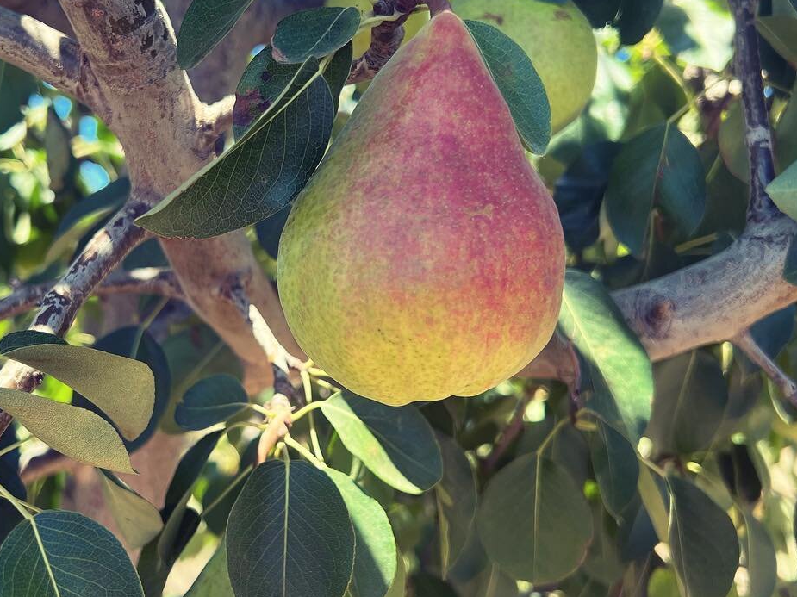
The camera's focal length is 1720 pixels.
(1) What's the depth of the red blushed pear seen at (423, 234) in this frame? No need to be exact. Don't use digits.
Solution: thirty-nine centimetres
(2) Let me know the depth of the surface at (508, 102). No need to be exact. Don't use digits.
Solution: forty-four centimetres
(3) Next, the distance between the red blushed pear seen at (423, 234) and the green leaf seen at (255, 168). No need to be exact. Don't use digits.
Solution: five centimetres
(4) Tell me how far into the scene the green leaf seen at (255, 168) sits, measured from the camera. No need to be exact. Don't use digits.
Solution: forty-two centimetres
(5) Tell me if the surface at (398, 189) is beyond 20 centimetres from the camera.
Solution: yes
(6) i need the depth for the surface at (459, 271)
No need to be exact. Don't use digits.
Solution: thirty-nine centimetres
